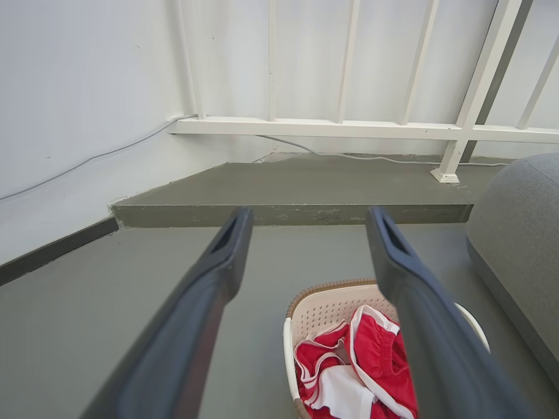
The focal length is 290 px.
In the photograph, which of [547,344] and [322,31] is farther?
[322,31]

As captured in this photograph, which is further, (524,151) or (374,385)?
(524,151)

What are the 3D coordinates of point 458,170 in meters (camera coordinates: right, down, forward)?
(0.662, -0.143, 0.996)

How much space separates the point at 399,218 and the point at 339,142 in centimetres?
38.5

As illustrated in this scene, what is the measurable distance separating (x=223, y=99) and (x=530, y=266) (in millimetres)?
868

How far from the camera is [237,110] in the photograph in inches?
36.67

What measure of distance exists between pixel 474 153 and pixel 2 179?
1427 millimetres

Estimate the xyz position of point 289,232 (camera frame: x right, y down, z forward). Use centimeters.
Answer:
(3.1, 6.6, 82.3)

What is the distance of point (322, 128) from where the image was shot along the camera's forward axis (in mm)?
809

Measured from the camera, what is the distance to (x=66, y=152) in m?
0.64

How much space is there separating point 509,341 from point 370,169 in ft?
2.07

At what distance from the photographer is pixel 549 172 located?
0.48 m

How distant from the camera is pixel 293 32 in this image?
0.87 m

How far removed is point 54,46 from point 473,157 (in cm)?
132.5

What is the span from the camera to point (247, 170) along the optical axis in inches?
37.96

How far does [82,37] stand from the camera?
1.863ft

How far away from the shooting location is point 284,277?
27.35 inches

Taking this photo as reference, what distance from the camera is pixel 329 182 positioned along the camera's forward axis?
91.2 centimetres

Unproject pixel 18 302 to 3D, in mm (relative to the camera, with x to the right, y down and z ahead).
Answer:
(-564, 203, 632)

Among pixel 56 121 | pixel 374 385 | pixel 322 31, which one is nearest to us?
pixel 374 385

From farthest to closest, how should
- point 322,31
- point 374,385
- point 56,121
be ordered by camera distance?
1. point 322,31
2. point 56,121
3. point 374,385

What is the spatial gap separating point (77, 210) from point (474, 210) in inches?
37.95

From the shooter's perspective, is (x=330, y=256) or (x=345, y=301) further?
(x=330, y=256)
